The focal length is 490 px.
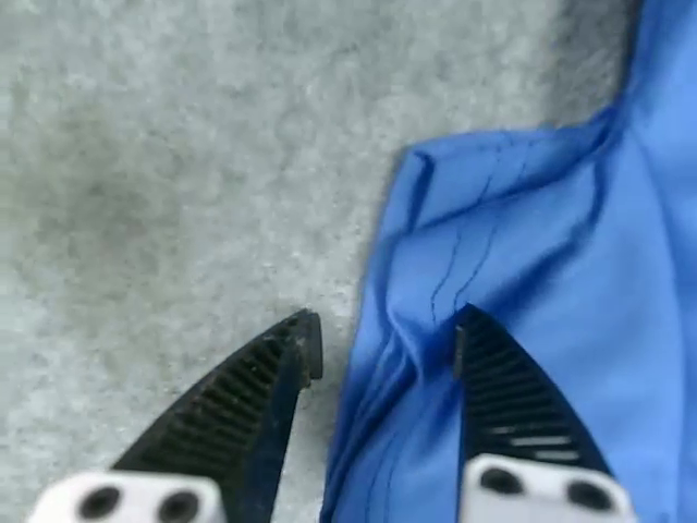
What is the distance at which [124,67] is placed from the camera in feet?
0.34

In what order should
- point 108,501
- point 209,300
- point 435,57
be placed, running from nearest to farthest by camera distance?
point 108,501, point 435,57, point 209,300

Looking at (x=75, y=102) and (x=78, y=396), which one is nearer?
(x=75, y=102)

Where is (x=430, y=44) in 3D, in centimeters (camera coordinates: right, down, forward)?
(1.8, -4.3, 10.1)

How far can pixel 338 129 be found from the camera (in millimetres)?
109

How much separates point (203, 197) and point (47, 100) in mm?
37

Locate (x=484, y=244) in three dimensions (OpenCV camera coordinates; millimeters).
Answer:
(34, -3, 119)

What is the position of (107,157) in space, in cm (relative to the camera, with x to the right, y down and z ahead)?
(-5.2, -2.2, 11.1)

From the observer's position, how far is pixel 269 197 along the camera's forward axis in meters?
0.12

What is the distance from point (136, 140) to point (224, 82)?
0.94 inches

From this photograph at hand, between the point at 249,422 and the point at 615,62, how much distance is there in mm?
104

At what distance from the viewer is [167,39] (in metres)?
0.10

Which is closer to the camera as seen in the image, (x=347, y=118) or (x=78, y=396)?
(x=347, y=118)

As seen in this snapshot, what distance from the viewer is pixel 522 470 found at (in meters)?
0.08

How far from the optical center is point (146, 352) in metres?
0.14

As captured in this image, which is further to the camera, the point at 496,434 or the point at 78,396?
the point at 78,396

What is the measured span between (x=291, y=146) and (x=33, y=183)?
60mm

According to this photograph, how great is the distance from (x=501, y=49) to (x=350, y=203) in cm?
4.5

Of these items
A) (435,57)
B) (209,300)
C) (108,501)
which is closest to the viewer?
(108,501)

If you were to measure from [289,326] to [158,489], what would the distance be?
5.5 centimetres

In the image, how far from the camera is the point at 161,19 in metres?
0.10

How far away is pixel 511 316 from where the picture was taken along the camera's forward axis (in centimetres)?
12.5

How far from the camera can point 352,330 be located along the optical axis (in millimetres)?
131
